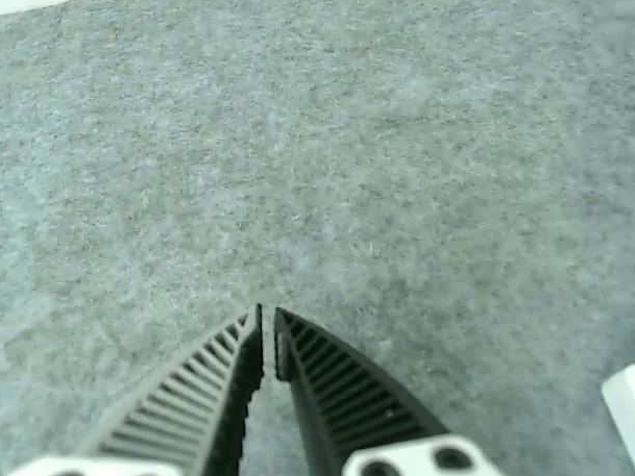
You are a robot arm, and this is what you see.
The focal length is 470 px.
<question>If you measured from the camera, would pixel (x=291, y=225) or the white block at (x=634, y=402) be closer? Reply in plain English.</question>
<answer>The white block at (x=634, y=402) is in front.</answer>
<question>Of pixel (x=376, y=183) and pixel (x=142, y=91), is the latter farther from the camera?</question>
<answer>Yep</answer>
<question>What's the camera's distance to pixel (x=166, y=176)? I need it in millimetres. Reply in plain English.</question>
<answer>Depth: 231 mm.</answer>
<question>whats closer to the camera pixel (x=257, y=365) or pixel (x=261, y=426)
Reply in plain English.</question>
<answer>Pixel (x=257, y=365), it seems.</answer>
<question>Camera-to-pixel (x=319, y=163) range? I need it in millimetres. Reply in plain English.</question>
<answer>226 mm or so.</answer>
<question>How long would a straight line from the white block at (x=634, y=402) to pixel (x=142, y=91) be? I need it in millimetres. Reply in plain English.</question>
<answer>roughly 270 mm</answer>
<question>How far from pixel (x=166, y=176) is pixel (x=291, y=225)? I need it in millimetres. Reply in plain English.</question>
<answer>roughly 72 mm</answer>
